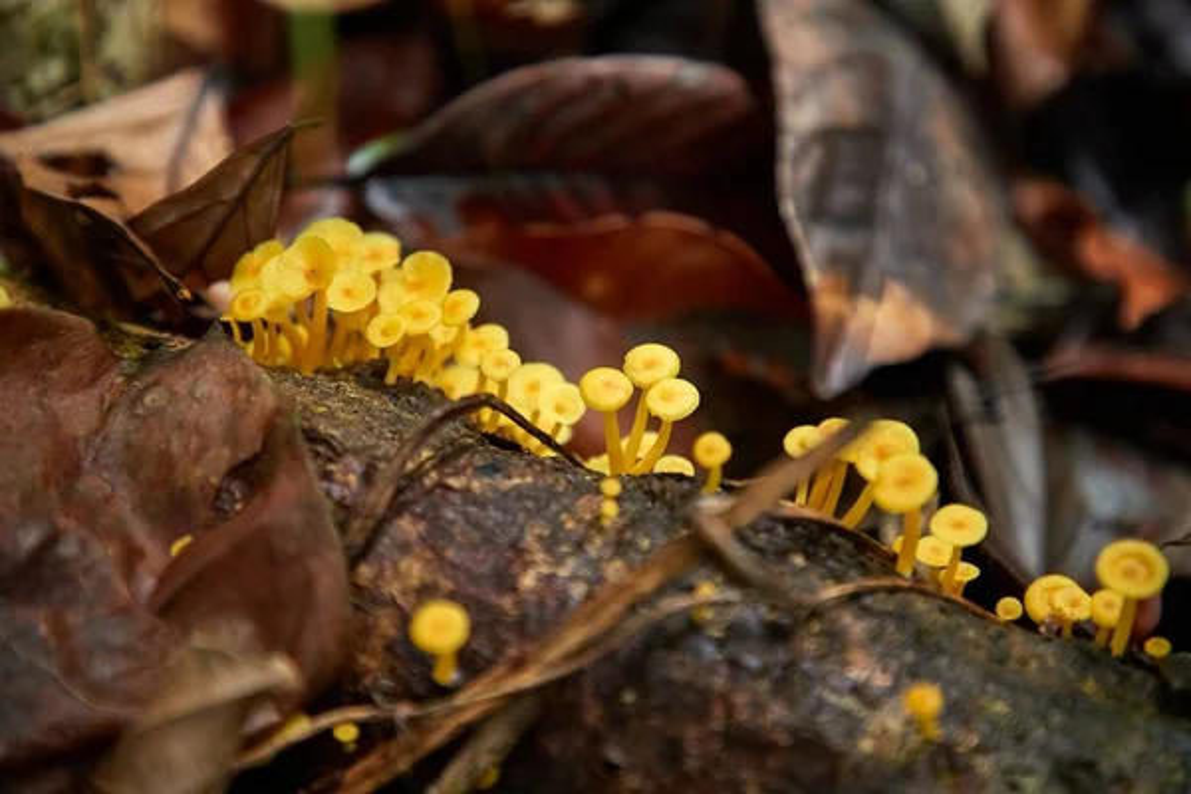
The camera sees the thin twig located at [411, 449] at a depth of 0.177 m.
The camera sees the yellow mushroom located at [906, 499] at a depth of 0.169 m.
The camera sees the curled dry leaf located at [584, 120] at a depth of 0.290 m.
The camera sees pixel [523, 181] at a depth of 0.292 m.
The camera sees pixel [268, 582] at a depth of 0.165 m.
